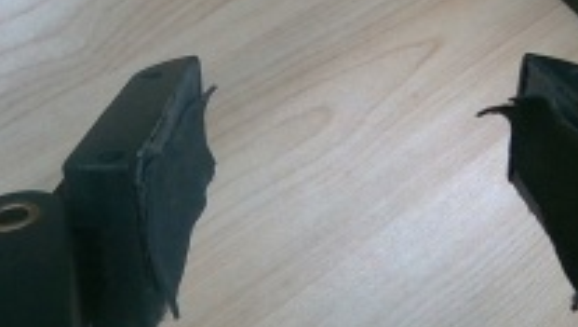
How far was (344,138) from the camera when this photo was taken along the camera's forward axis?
8.07 inches

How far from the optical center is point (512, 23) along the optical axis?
222mm

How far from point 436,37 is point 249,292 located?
0.110m

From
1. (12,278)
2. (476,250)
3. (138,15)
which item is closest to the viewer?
(12,278)

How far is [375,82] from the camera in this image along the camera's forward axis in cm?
20.8

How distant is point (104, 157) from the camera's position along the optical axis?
0.263ft

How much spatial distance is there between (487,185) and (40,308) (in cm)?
18.1

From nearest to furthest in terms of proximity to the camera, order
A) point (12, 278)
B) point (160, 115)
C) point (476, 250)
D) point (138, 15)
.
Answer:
point (12, 278), point (160, 115), point (138, 15), point (476, 250)

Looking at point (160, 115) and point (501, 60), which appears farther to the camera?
point (501, 60)

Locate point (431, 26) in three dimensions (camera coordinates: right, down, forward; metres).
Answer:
(0.052, -0.050, 0.214)

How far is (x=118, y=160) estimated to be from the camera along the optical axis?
0.080 meters

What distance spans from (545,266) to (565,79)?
5.63 inches

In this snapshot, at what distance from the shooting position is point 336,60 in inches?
8.10

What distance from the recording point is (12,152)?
0.182 metres

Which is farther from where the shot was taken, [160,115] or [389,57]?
[389,57]

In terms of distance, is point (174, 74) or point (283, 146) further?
point (283, 146)

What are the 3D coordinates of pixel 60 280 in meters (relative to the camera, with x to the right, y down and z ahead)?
(-0.024, 0.012, 0.067)

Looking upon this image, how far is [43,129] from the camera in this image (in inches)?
7.26

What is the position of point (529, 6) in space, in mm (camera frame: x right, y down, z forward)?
(92, -60, 224)

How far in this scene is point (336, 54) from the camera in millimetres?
206

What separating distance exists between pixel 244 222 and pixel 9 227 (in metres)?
0.123

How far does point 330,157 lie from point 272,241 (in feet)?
0.110
